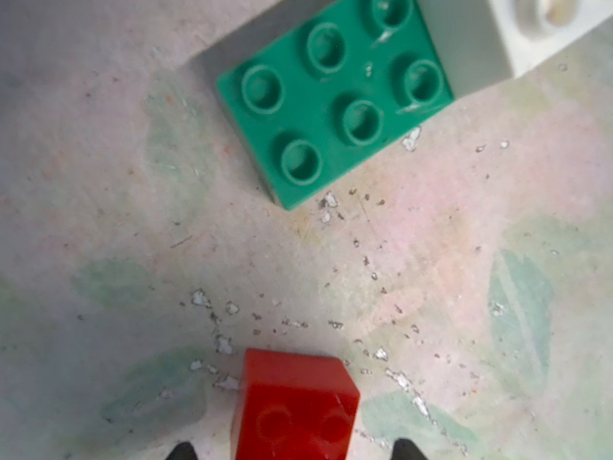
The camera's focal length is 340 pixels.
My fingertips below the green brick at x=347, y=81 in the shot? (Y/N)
Y
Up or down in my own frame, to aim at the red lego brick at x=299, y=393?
up
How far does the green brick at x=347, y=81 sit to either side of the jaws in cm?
1.2 centimeters right
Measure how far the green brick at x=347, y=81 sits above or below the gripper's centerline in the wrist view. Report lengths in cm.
8.5 centimeters up
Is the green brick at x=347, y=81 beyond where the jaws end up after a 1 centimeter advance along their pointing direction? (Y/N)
Y
